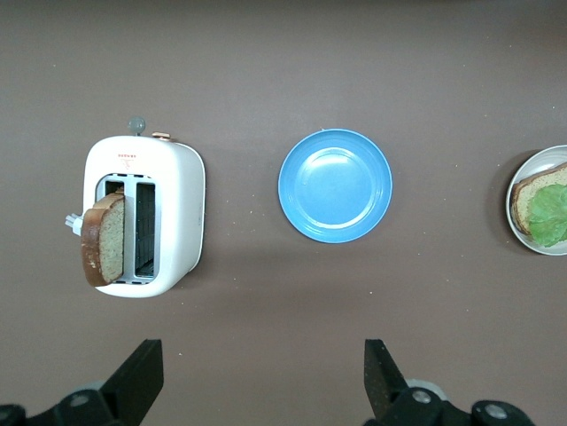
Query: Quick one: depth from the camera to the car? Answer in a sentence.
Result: This photo doesn't show any car.
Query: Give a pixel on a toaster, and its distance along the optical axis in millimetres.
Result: (173,214), 463 mm
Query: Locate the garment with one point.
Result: I'd need a view that shows the garment, and this one doesn't.
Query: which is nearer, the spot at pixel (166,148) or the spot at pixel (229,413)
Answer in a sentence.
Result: Of the spot at pixel (229,413) and the spot at pixel (166,148), the one nearer the lens is the spot at pixel (166,148).
